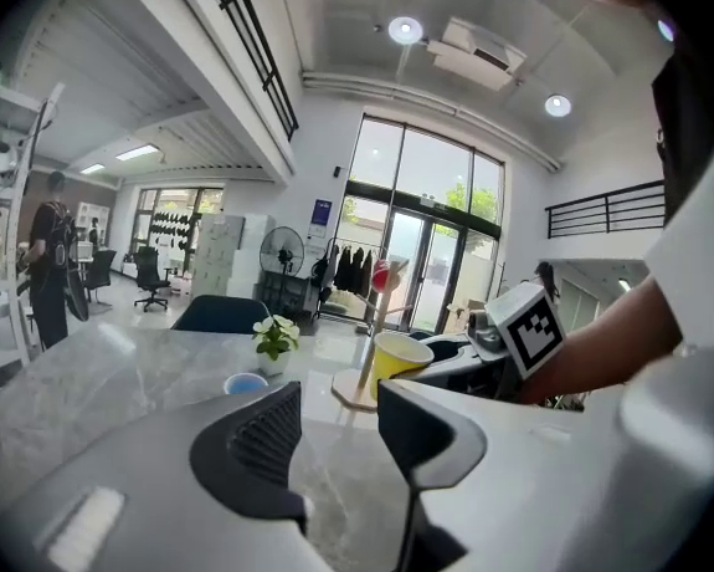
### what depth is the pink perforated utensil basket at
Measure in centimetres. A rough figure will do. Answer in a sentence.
There isn't a pink perforated utensil basket in this view.

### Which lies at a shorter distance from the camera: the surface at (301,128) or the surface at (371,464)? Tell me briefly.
Going with the surface at (371,464).

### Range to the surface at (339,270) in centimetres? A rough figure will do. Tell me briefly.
Roughly 314 cm.

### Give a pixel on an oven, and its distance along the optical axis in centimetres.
I can't spot any oven.

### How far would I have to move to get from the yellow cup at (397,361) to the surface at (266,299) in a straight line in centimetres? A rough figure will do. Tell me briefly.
Around 332 cm, point to point.

